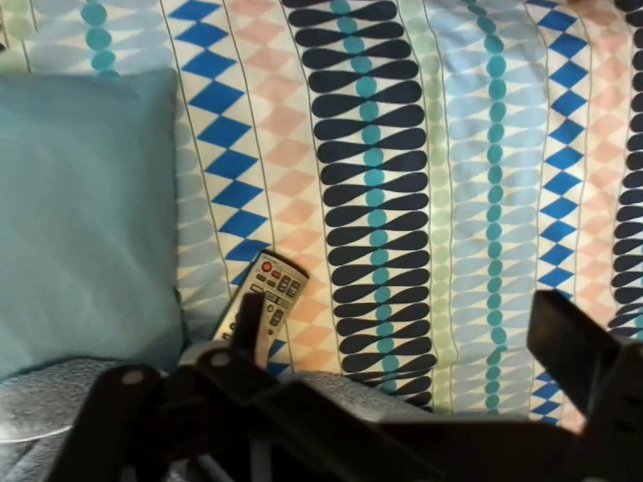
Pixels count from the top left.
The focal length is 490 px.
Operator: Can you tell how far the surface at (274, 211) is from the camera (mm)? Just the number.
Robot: 398
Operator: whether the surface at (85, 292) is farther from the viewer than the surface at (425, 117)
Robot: No.
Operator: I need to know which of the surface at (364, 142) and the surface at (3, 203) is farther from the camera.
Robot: surface at (364, 142)
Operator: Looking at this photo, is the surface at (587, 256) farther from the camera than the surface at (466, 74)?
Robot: Yes.
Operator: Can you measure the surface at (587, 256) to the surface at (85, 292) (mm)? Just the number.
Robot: 473
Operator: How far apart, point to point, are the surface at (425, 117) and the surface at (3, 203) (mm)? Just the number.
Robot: 311
